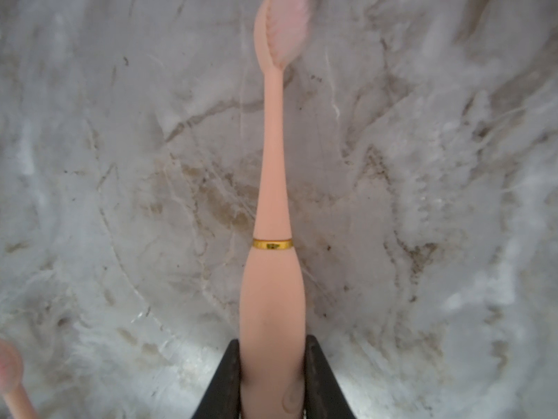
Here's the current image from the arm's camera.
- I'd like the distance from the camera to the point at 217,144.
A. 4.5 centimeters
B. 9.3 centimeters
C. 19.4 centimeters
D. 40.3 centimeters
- B.
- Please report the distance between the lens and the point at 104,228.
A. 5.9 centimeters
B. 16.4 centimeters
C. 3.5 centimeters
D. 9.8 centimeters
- D.
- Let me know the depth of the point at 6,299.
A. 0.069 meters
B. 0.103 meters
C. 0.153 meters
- B.
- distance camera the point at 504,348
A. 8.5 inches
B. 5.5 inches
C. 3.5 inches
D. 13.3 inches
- C.
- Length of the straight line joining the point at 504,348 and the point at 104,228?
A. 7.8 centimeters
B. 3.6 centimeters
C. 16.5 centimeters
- C.
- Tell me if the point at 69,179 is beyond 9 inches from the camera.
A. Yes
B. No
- B.
